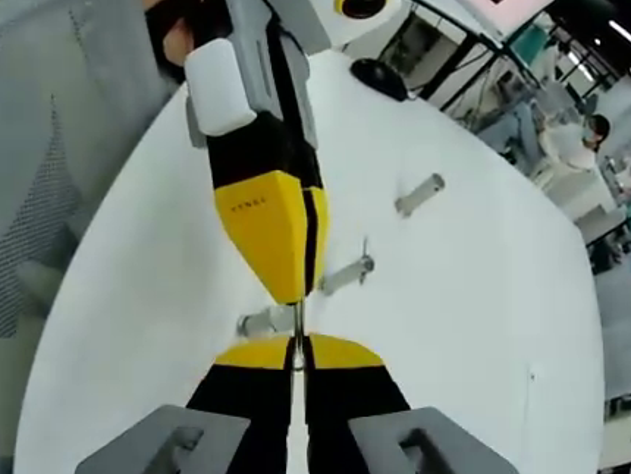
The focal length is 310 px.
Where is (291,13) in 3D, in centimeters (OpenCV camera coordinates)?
(-0.9, -10.0, 11.4)

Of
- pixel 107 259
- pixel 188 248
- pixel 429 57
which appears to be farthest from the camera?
pixel 429 57

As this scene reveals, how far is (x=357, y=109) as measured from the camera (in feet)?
1.350

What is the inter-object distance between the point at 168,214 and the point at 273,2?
0.597ft

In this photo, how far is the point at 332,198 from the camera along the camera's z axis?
0.318 m

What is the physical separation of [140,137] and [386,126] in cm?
33.0

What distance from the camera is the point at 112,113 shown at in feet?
0.722

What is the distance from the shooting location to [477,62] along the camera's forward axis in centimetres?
158.3

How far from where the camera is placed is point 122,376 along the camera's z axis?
0.549 ft

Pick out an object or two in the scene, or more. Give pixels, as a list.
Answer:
- thin metal cotter pin (300, 314)

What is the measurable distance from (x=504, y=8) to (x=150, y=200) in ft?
2.443

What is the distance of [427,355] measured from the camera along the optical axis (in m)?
0.291

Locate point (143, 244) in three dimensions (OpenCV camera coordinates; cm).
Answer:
(-13.0, 0.9, 21.1)

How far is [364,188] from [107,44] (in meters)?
0.301

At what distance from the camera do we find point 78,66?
0.164m

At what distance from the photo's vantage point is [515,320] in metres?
0.392

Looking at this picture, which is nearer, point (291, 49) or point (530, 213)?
point (291, 49)

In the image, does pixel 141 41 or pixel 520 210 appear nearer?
pixel 141 41
